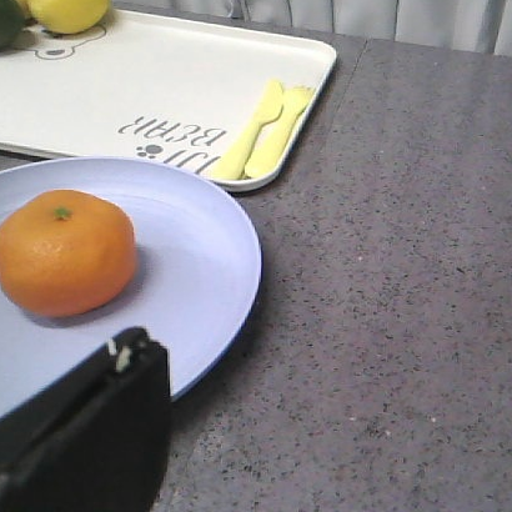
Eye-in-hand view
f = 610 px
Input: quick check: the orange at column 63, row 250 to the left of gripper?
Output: Yes.
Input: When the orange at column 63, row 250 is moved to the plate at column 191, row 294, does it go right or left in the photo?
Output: right
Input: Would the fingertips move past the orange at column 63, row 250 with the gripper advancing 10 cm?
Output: No.
